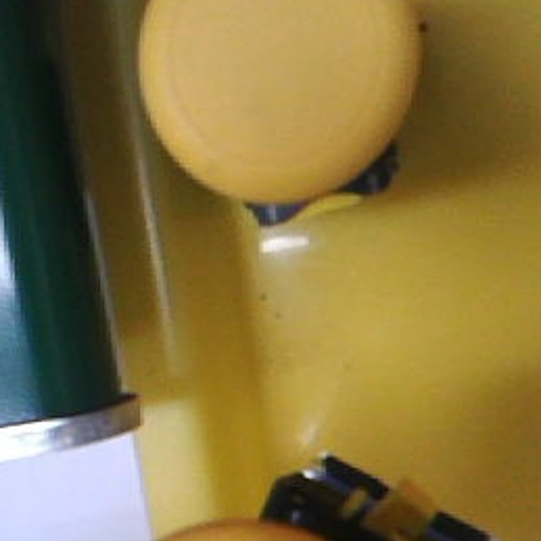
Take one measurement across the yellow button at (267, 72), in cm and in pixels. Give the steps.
Real size ≈ 3.8 cm
Edges: (140, 72), (416, 72)
Size in pixels = 416 − 140 = 276 px
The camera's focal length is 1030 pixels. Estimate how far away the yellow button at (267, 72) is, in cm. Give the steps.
Depth = focal length × real size / size in pixels = 1030 × 3.8 / 276 = 14.2 cm
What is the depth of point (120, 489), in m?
0.237
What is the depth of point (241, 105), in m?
0.142
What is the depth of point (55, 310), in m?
0.159
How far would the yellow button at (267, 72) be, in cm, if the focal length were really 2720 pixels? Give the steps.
Depth = focal length × real size / size in pixels = 2720 × 3.8 / 276 = 37.4 cm
